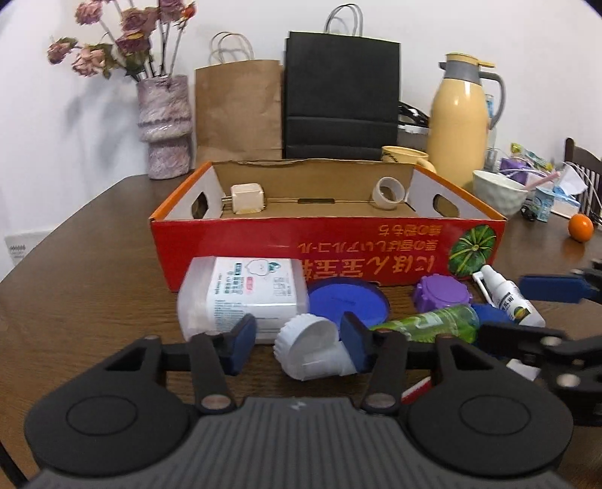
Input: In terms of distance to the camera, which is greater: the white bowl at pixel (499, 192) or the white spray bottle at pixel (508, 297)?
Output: Given the white bowl at pixel (499, 192) and the white spray bottle at pixel (508, 297), the farther one from the lens is the white bowl.
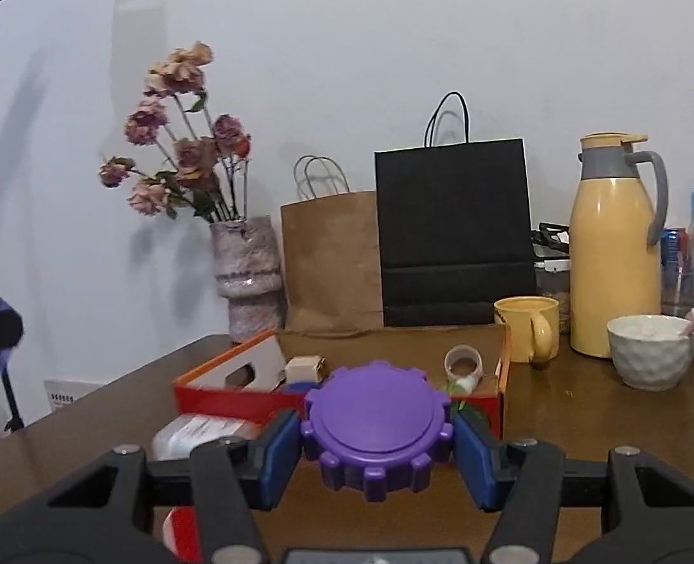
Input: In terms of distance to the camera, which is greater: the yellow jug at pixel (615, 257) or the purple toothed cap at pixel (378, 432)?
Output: Given the yellow jug at pixel (615, 257) and the purple toothed cap at pixel (378, 432), the farther one from the lens is the yellow jug.
